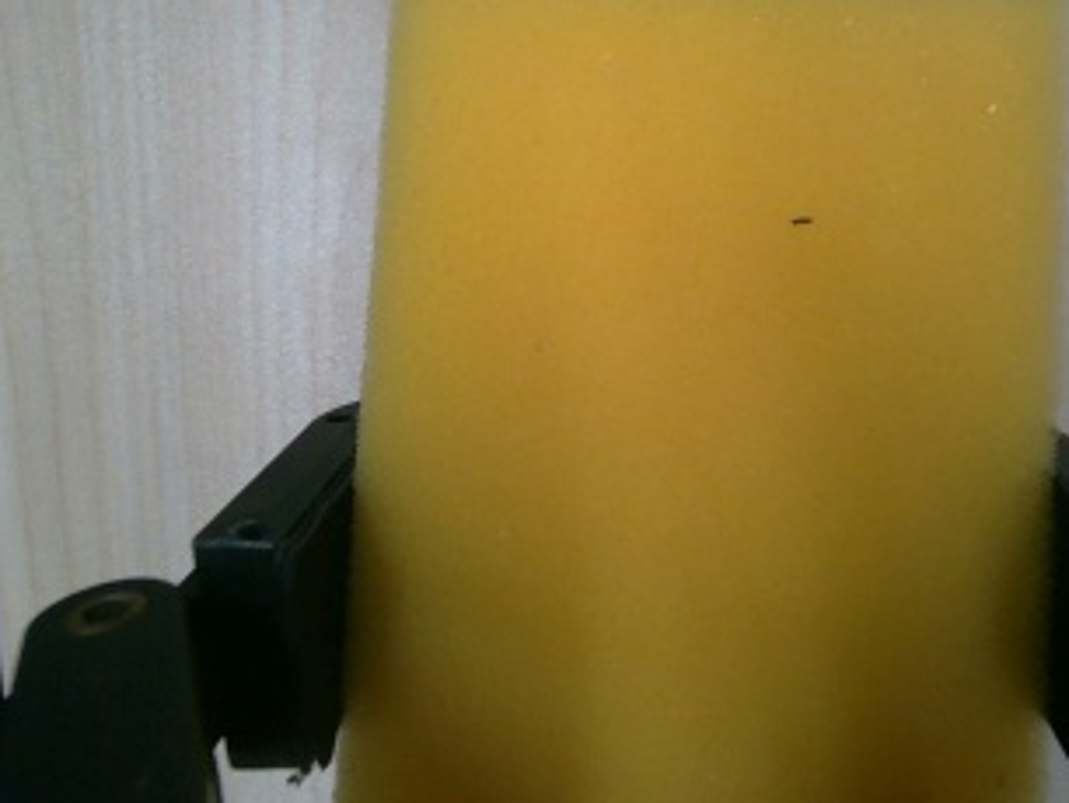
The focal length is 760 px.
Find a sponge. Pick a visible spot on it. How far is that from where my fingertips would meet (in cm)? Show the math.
Where the fingertips would meet: at (656, 427), depth ≈ 11.2 cm
Sponge: at (714, 403), depth ≈ 6.2 cm
Ahead = object depth − fingertip depth = 6.2 − 11.2 = -5.0 cm
Right of the fingertips ≈ 0.1 cm
Down from the fingertips ≈ -0.5 cm
Total distance = √(ahead² + right² + down²) = √((-5.0)² + 0.1² + (-0.5)²) = 5.0 cm
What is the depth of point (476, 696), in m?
0.063
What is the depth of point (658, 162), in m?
0.063
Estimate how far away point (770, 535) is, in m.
0.062
